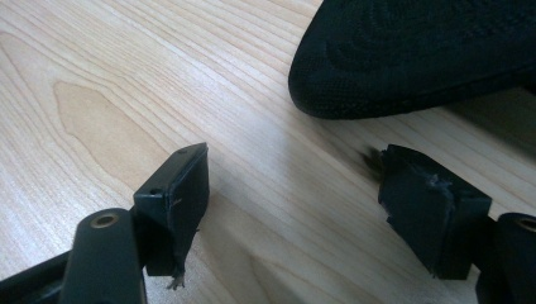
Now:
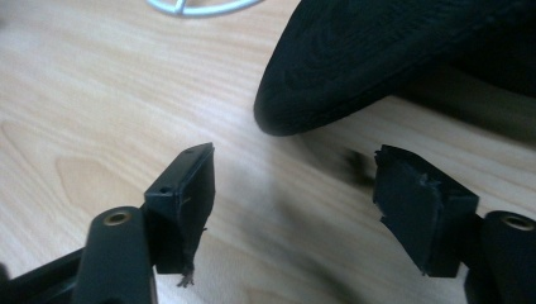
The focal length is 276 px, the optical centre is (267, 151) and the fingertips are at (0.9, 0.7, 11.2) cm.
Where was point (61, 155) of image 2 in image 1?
[61, 78]
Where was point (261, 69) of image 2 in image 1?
[296, 30]
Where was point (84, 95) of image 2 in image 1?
[96, 20]
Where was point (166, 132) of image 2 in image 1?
[182, 76]
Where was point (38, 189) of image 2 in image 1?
[30, 109]
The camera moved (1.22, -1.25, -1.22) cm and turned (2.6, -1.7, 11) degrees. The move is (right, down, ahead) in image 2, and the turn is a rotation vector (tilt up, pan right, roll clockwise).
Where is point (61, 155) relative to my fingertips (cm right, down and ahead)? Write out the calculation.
Same point in image 1: (61, 78)
Lens distortion: small
With the camera's turn undone = (61, 78) rotated by (-2.6, 1.7, -11) degrees = (66, 131)
Disparity in y = 131 - 155 = -24 px
Pixels from centre = 131 - 151 = -20 px
Depth = (focal length · move down - pixels from centre · move ahead) / disparity = (276 · (-1.25) - (-20) · (-1.22)) / (-24) = (-345 - 24.4) / (-24) = -369.4 / (-24) = 15.4 cm
Right of the camera = (x - centre x) · depth / focal length = (61 - 267) · 15.4 / 276 = -11.5 cm
Down from the camera = (y - centre y) · depth / focal length = (155 - 151) · 15.4 / 276 = 0.2 cm
From the fingertips = (right, down, depth) - fingertips = (-11.5, 0.2, 15.4) - (0.9, 0.7, 11.2) = (-12.4, -0.5, 4.2) cm
Between the fingers? no
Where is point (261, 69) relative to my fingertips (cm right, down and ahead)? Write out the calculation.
Same point in image 1: (296, 30)
Lens distortion: small
With the camera's turn undone = (296, 30) rotated by (-2.6, 1.7, -11) degrees = (282, 40)
Disparity in y = 40 - 69 = -29 px
Pixels from centre = 40 - 151 = -111 px
Depth = (focal length · move down - pixels from centre · move ahead) / disparity = (276 · (-1.25) - (-111) · (-1.22)) / (-29) = (-345 - 135.42) / (-29) = -480.42 / (-29) = 16.6 cm
Right of the camera = (x - centre x) · depth / focal length = (261 - 267) · 16.6 / 276 = -0.4 cm
Down from the camera = (y - centre y) · depth / focal length = (69 - 151) · 16.6 / 276 = -4.9 cm
From the fingertips = (right, down, depth) - fingertips = (-0.4, -4.9, 16.6) - (0.9, 0.7, 11.2) = (-1.3, -5.6, 5.4) cm
Between the fingers? no
